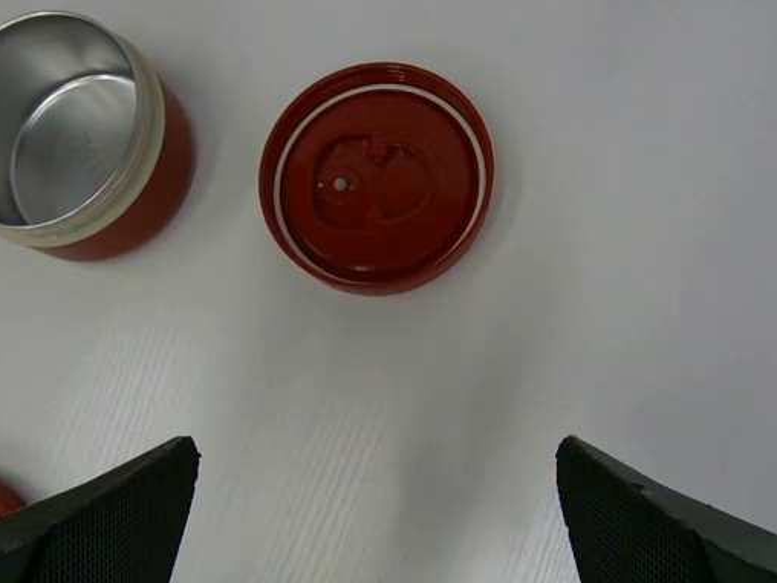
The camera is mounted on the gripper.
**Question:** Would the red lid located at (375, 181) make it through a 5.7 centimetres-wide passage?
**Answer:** No.

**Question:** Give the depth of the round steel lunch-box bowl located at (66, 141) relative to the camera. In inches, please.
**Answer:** Around 13.2 inches.

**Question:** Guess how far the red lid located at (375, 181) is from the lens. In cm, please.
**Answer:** 30.6 centimetres from the camera.

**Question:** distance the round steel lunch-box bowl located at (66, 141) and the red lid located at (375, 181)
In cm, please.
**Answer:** They're about 18.0 centimetres apart.

